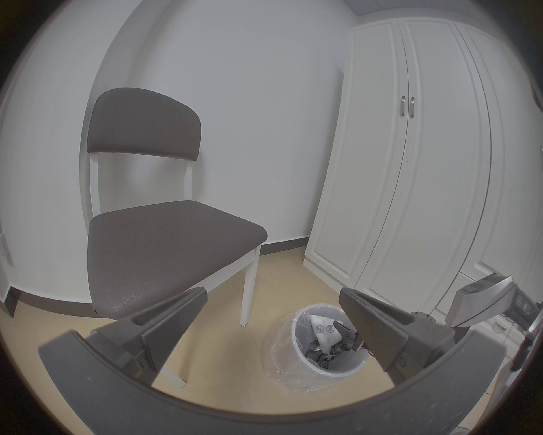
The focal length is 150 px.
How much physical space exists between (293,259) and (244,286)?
0.686 m

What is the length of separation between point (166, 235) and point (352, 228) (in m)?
0.782

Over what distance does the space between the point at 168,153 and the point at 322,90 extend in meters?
1.077

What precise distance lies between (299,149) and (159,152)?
2.587ft

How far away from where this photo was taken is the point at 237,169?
2.398 ft

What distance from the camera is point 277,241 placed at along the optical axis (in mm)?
1086

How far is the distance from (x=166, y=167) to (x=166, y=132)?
0.713 ft

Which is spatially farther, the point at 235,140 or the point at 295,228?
the point at 295,228

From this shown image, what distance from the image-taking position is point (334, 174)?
779mm

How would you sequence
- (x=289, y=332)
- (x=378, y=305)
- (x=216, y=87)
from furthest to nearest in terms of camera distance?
(x=216, y=87), (x=289, y=332), (x=378, y=305)

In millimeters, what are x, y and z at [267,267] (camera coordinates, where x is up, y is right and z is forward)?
(-326, -27, 935)

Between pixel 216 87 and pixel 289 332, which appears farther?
pixel 216 87

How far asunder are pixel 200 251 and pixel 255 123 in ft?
2.337

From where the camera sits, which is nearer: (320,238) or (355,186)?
(355,186)

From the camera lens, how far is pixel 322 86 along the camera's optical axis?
79.9 cm

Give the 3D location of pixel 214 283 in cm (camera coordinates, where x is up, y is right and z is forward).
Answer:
(-13.0, -11.3, 26.5)

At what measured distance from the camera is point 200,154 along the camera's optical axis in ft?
1.983

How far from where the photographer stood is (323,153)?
103.5 centimetres

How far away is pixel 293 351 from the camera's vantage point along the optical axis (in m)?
0.259

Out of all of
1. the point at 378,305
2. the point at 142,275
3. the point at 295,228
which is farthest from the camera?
the point at 295,228

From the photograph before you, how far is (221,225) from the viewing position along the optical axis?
1.178 feet

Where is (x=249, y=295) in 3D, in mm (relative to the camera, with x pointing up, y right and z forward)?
(-259, -73, 452)

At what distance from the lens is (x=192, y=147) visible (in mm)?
469
